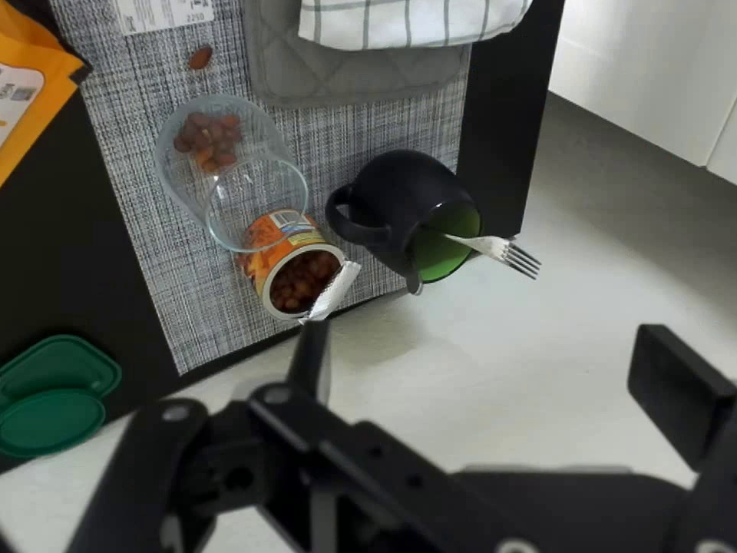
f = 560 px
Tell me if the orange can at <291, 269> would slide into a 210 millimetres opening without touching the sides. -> Yep.
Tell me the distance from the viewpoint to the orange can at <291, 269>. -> The orange can at <291, 269> sits about 508 millimetres away.
